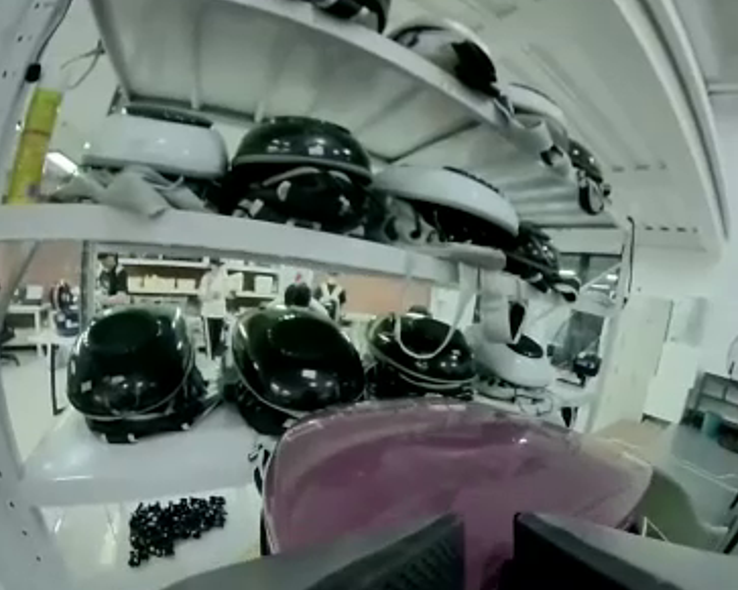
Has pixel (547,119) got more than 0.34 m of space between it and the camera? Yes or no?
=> yes
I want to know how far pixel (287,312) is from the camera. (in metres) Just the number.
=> 0.83
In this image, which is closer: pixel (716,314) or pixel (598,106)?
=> pixel (598,106)
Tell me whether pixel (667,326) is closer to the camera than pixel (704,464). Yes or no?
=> no
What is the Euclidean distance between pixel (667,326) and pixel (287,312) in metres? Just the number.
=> 4.24
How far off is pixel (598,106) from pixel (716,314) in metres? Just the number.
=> 3.02
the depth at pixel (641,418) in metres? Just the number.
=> 2.57
